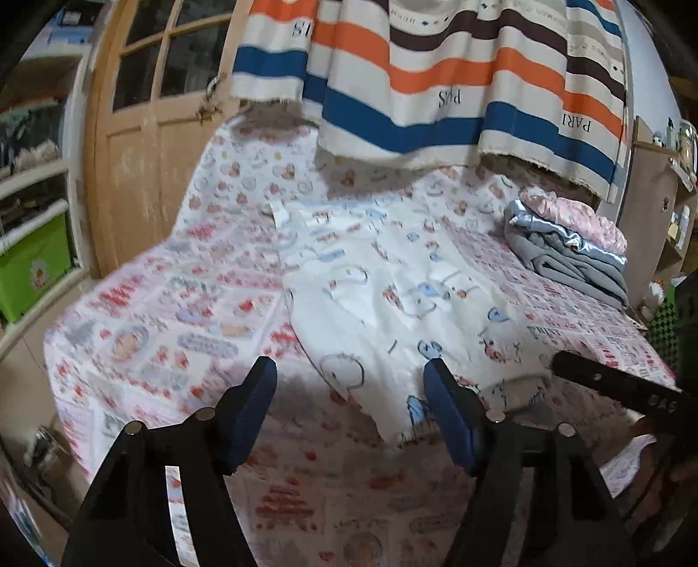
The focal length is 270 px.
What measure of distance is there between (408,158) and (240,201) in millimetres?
380

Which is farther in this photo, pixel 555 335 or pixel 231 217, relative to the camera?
pixel 231 217

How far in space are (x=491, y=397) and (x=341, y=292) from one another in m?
0.125

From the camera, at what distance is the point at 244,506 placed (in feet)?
0.266

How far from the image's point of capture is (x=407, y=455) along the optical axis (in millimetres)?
115

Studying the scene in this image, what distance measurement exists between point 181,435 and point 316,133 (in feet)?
1.852

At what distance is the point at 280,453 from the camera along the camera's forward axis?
0.354ft

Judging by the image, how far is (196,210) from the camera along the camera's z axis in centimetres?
50.1

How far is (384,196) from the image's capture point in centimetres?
54.6

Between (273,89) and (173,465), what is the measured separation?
20.69 inches

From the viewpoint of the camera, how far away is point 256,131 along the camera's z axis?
480 mm

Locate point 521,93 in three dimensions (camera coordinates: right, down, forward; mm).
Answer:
(351, -400, 341)

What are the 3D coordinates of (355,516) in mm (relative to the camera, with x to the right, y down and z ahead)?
(4, 99, 87)

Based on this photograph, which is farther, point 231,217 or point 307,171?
point 307,171

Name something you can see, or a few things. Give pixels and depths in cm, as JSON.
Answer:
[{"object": "patterned bed cover", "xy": [175, 314], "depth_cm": 17.3}, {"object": "striped cloth", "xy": [436, 78], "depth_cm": 35.3}, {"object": "wooden door", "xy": [144, 153], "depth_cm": 64.0}]

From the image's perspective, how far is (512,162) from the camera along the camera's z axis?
57.1cm

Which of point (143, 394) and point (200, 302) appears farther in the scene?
point (200, 302)

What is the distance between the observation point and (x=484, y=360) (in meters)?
0.148
